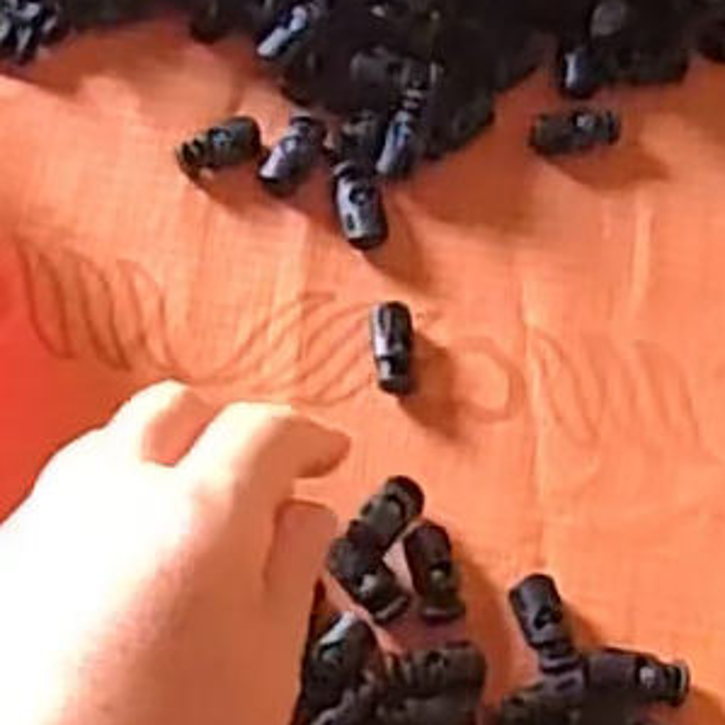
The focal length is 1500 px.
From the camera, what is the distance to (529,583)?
0.422 meters

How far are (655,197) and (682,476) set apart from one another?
0.097m

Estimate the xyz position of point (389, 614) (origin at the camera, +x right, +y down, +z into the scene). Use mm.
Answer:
(8, 70, 417)

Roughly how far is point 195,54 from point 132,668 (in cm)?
25.8

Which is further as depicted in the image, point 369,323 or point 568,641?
point 369,323

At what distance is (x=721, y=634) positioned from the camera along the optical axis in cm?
42.8

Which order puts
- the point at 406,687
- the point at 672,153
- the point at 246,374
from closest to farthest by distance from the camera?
the point at 406,687 < the point at 246,374 < the point at 672,153

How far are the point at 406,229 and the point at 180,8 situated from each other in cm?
10.7

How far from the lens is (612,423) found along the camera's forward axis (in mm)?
456

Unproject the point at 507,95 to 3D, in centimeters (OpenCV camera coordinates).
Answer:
(4.6, -8.6, 49.5)

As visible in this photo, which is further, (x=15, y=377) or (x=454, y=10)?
(x=454, y=10)

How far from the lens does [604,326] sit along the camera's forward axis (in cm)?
47.1

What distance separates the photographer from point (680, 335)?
0.471 m

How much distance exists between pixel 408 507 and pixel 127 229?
128 millimetres

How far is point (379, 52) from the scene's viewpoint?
1.594ft

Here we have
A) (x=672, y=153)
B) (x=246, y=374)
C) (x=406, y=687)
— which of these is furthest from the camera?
(x=672, y=153)

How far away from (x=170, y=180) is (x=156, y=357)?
63mm

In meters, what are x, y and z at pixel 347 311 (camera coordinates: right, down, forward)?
(-0.005, -0.016, 0.464)

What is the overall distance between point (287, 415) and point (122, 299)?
12.5 cm

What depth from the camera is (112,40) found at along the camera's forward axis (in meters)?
0.497

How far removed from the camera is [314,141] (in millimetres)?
482

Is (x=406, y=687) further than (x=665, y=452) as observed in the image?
No

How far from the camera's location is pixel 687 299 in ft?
1.565
